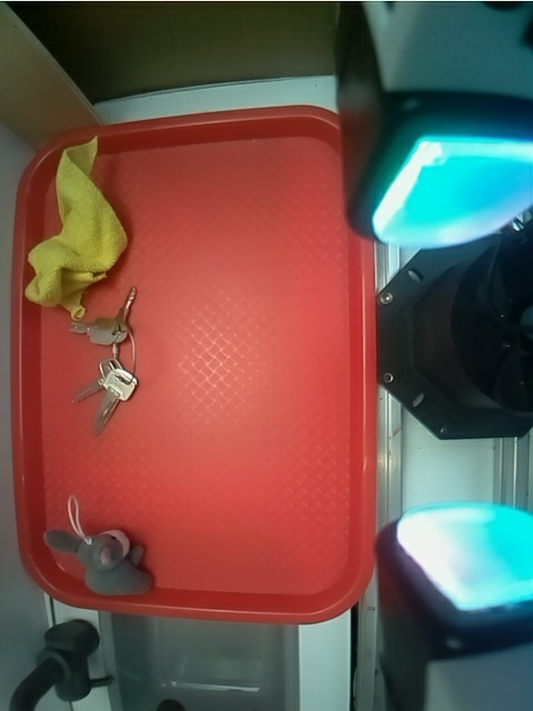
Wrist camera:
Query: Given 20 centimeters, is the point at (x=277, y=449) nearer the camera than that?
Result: No
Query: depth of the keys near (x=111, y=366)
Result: 30.4 centimeters
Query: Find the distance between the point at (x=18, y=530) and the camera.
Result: 30.4 centimeters
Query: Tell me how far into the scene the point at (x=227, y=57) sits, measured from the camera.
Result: 27.7 centimeters
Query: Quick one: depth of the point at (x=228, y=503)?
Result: 29.9 centimeters
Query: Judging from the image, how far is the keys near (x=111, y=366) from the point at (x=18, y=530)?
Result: 16.9 centimeters
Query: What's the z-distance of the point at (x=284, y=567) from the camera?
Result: 29.5 centimeters
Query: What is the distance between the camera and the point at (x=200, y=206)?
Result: 30.0 centimeters
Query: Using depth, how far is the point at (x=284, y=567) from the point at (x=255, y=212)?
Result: 29.1 centimeters
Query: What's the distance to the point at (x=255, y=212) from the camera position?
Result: 29.6 centimeters
